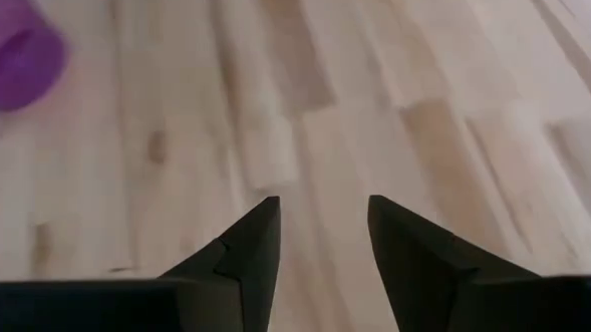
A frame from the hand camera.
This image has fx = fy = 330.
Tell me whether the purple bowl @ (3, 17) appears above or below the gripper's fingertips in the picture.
above
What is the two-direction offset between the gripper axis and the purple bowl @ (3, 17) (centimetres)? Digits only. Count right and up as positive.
[-30.8, 6.9]
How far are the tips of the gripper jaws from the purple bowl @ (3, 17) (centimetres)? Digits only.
40.6
